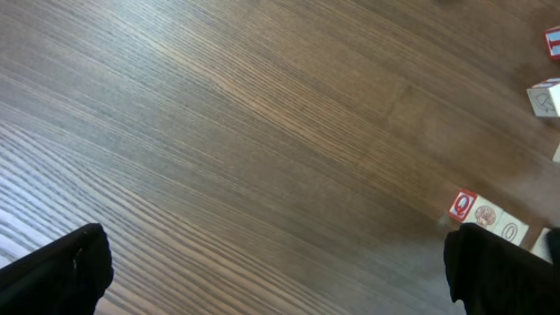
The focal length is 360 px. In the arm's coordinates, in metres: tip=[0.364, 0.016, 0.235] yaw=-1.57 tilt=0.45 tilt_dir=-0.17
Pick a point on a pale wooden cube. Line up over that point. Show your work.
Pale wooden cube: pixel (555, 94)
Going straight down, the gripper lands at: (260, 148)
Error right in the image ≈ 0.273 m
Error up in the image ≈ 0.053 m
Image right, in the arm's axes = (cos(yaw), sin(yaw)) = (cos(-1.57), sin(-1.57)) = (0.001, -1.000)
Image up, in the arm's axes = (-sin(yaw), cos(yaw)) = (1.000, 0.001)
Move = error right * image right + error up * image up = 0.273 * (0.001, -1.000) + 0.053 * (1.000, 0.001) = (0.053, -0.273) m
New position = tip + move = (0.364, 0.016) + (0.053, -0.273) = (0.417, -0.257) m
Distance to move = sqrt(0.053^2 + (-0.273)^2) = 0.278 m
Lined up already (within 0.02 m)? 0.278 >= 0.02, so no
